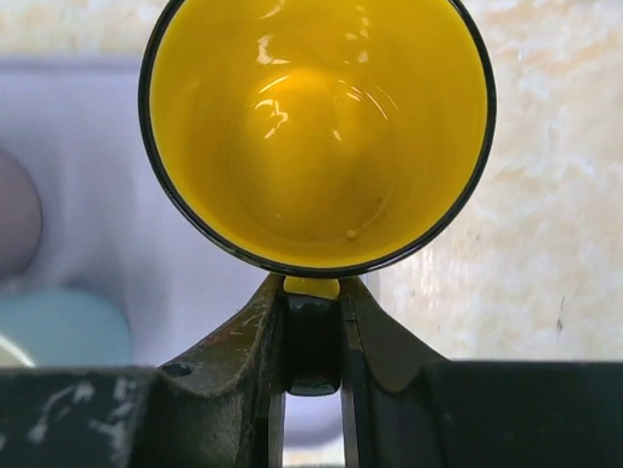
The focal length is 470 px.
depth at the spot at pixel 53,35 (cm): 26.0
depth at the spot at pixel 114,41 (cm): 26.1
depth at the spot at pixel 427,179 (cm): 12.7
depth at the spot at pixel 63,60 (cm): 25.9
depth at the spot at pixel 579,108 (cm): 26.7
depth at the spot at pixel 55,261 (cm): 27.0
